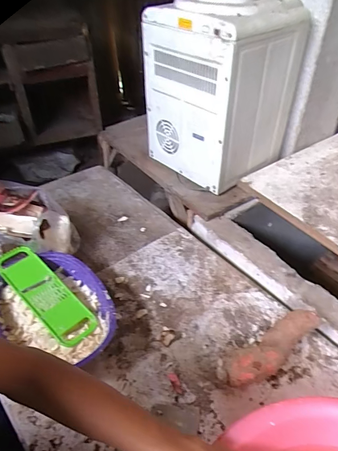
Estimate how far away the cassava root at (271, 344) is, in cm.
62.2
